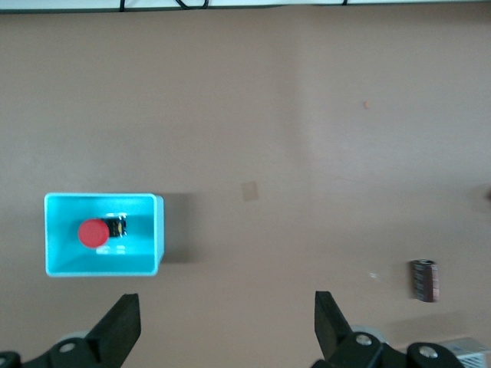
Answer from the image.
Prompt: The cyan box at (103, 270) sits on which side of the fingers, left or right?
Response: left

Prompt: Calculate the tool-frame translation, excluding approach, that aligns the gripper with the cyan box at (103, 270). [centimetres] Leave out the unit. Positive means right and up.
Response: (-18.7, -7.2)

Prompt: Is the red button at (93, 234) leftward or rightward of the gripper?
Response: left

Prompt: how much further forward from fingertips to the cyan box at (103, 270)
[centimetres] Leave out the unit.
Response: 23.5

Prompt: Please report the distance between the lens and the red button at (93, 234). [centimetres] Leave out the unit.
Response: 37.6

